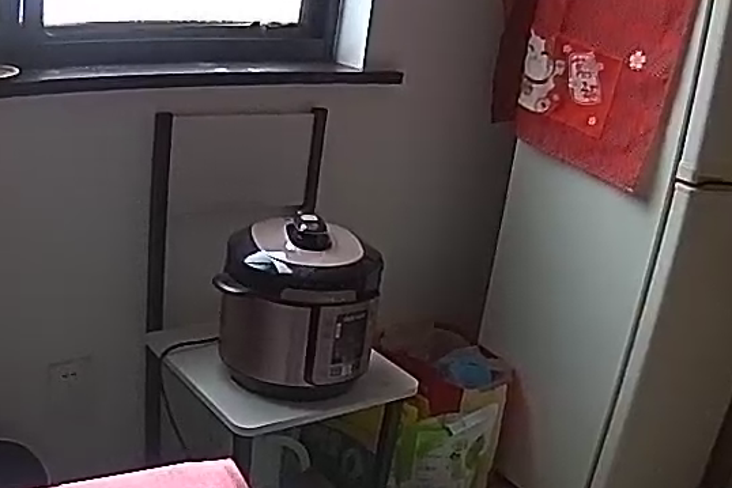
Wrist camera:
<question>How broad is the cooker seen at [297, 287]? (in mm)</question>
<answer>About 264 mm across.</answer>
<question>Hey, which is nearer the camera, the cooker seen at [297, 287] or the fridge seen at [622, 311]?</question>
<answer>That would be the cooker.</answer>
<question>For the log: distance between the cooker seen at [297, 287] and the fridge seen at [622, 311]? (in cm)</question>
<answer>I'd say 71 cm.</answer>
